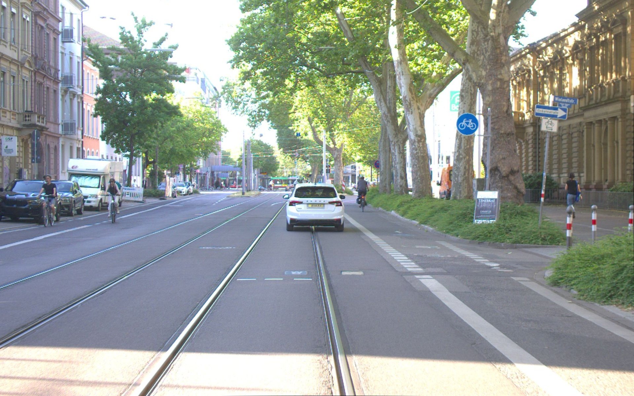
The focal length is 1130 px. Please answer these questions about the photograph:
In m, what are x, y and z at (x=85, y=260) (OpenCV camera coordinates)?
(-4.24, 1.23, 20.91)

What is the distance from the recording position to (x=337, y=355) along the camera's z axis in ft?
32.2

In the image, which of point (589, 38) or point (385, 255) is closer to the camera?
point (385, 255)

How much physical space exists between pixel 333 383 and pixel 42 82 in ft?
215

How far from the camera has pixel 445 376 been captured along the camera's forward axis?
893 cm

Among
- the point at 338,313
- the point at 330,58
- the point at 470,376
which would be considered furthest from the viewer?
the point at 330,58

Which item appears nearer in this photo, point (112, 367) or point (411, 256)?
point (112, 367)

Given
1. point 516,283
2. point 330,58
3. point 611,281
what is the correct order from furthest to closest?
1. point 330,58
2. point 516,283
3. point 611,281

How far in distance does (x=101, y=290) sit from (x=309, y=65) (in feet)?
180

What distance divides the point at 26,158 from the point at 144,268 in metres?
50.4

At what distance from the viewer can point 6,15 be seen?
6247cm

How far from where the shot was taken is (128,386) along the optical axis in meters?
8.33

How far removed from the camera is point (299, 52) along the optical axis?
7108 centimetres

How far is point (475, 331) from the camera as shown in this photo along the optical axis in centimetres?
1150

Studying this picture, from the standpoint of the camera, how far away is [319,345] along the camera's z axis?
10223 millimetres

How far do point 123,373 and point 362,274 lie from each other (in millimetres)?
9475

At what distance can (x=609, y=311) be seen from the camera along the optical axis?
1402cm

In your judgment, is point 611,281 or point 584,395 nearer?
point 584,395

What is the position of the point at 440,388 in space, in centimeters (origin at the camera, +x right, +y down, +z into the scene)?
(93, 143, 834)

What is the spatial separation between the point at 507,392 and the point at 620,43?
4991cm

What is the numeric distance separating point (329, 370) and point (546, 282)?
347 inches

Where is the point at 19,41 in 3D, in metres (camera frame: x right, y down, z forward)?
(-17.03, -8.76, 65.22)

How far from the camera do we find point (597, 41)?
61.9 metres
